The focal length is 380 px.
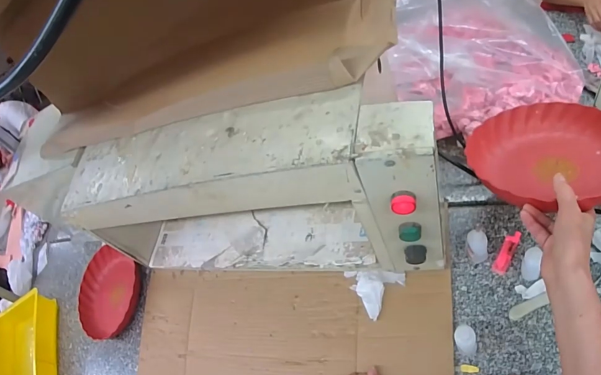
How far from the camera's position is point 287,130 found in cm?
44.1

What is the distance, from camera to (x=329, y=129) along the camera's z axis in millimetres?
414

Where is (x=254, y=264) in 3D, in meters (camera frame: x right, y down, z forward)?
(-0.089, 0.141, 0.704)

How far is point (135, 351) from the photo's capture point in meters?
0.77

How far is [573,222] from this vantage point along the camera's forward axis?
1.002 ft

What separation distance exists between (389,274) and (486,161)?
235 mm

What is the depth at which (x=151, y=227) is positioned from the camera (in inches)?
32.72

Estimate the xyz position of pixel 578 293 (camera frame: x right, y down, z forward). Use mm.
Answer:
(249, 92, 268)

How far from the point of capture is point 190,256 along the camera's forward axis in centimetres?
78.7

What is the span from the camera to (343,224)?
2.207 ft

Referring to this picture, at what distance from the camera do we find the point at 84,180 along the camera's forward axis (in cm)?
63.2

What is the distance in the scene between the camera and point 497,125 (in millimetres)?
539

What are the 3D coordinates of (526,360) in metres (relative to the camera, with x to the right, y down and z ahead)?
(0.321, 0.251, 0.442)
